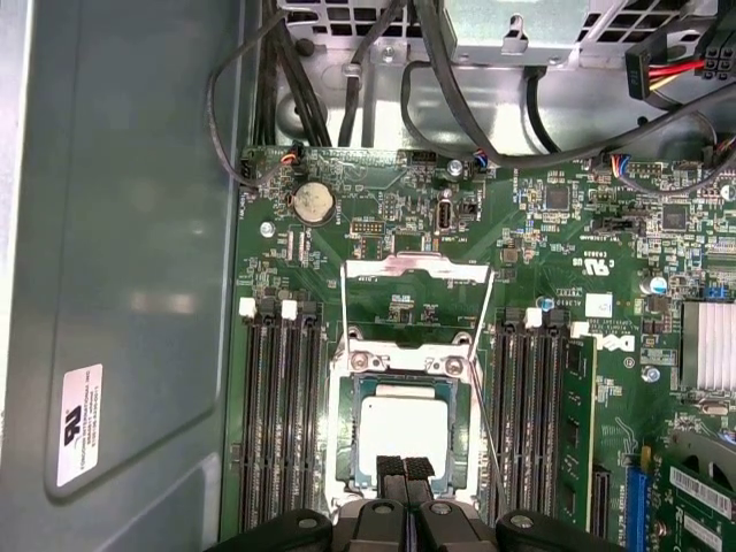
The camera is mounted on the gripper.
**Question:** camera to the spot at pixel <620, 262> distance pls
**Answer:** 22.6 cm

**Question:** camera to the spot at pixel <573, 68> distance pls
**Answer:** 24.5 cm

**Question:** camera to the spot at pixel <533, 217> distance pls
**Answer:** 22.9 cm

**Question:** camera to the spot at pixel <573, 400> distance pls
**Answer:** 20.8 cm

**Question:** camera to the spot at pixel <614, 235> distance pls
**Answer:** 22.6 cm

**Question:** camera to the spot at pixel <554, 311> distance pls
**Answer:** 20.9 cm

